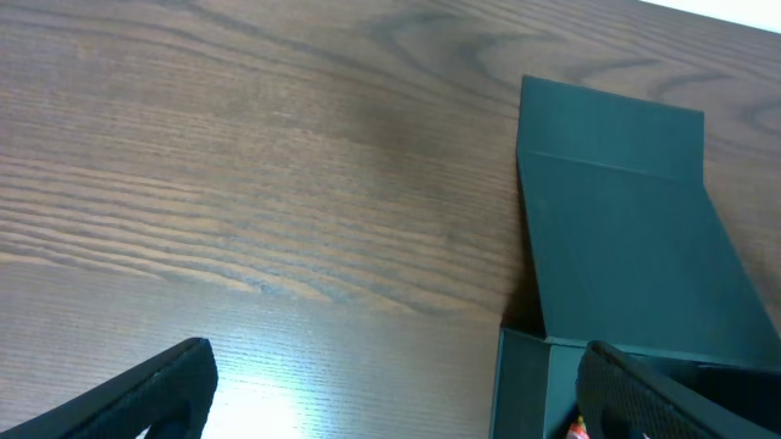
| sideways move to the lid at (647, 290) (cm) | 19.8 to the right |
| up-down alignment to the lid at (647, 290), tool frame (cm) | 11.2 down |
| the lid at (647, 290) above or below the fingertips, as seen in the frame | above |
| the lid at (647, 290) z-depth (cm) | 30.6 |
